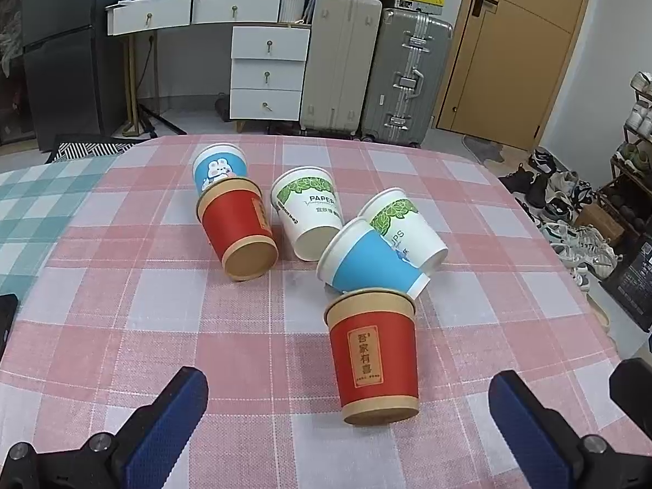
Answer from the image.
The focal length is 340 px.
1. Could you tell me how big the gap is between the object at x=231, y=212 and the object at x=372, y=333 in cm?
8.6
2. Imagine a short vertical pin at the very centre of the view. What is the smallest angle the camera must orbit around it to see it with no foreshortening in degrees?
40
